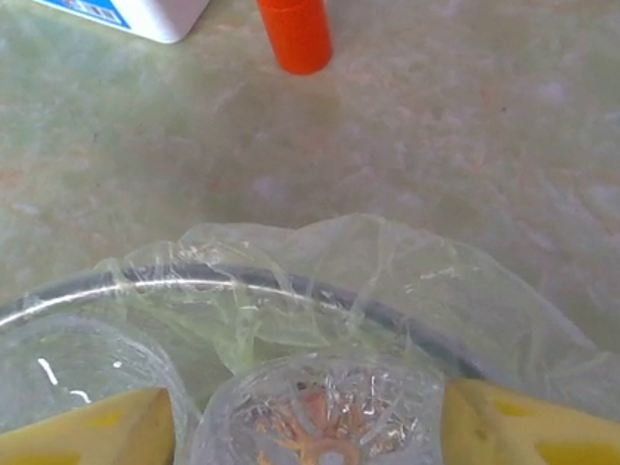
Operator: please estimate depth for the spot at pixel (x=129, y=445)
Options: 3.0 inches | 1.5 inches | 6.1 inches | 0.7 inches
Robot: 3.0 inches
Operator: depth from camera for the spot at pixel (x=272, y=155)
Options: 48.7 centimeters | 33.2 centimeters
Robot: 48.7 centimeters
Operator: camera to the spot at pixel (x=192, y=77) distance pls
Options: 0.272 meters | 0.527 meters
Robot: 0.527 meters
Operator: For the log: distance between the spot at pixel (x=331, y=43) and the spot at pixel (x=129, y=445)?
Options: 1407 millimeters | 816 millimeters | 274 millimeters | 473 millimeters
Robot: 473 millimeters
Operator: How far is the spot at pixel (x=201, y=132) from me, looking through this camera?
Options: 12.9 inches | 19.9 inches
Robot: 19.9 inches
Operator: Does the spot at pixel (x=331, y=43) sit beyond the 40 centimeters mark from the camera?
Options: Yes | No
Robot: Yes
